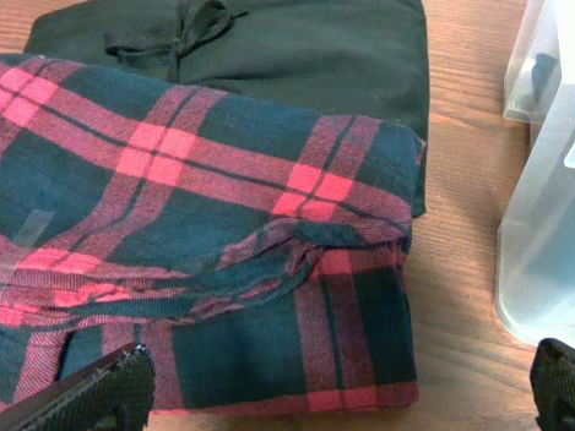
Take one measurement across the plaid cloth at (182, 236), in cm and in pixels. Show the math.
Actual size: about 15.4 cm
Endpoints: (182, 86), (182, 410)
Apparent size = 410 - 86 = 324 px
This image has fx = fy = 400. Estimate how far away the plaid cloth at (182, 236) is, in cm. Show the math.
Depth = focal length * actual size / apparent size = 400 * 15.4 / 324 = 19.0 cm
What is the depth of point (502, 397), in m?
0.185
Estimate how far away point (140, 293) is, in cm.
16.3
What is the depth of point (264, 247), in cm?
17.1
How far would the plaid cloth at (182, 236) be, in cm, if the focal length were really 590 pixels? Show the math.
Depth = focal length * actual size / apparent size = 590 * 15.4 / 324 = 28.0 cm
